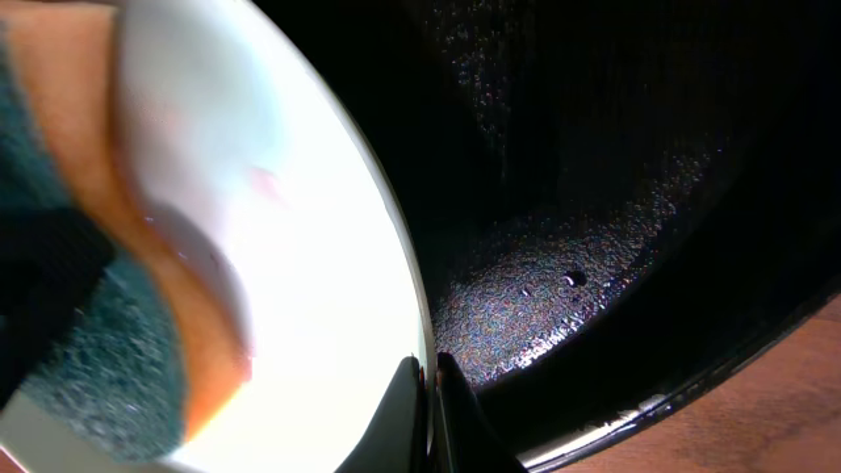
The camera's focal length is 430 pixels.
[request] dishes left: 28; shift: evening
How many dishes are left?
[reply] 28 dishes
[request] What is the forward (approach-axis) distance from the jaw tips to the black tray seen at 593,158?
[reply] About 0.017m.
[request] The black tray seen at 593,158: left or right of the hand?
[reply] Right.
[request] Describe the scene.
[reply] A shiny white dish, seen very close up, fills much of the left side, with a blurry orange and teal sponge-like item over it. To the right is a glossy black pan or tray with small droplets on its surface, resting on a reddish-brown surface. Dark gripper tips reach in at the bottom, by the dish's rim.
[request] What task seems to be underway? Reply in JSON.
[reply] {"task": "handling or washing a white dish"}
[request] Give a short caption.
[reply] Gripper at a white dish's rim
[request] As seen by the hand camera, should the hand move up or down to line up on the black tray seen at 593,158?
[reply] Up.
